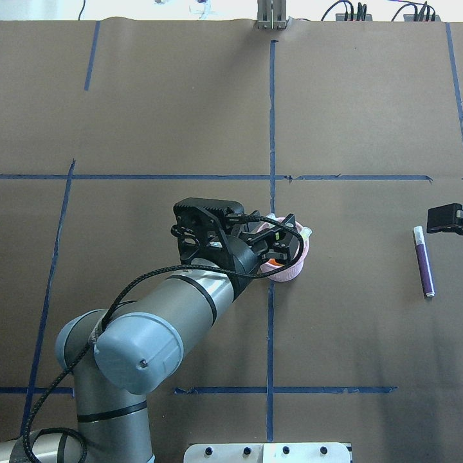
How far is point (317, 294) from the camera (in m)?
0.814
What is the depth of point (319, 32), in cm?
102.8
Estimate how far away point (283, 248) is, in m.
0.577
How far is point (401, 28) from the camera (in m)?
1.036
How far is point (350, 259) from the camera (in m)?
0.839
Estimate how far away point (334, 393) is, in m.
0.757
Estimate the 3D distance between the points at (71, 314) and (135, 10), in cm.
83.1
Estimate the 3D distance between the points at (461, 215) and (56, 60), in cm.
91.1
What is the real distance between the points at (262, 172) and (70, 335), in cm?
49.8
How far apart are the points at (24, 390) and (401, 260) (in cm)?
69.2
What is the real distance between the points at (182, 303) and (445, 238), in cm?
57.4
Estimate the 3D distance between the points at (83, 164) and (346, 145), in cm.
53.3
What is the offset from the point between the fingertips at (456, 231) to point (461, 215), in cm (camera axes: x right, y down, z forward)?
-3.7, -1.9, -10.9
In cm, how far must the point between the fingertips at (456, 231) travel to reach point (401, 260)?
17.8
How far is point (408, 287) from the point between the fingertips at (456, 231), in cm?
18.3
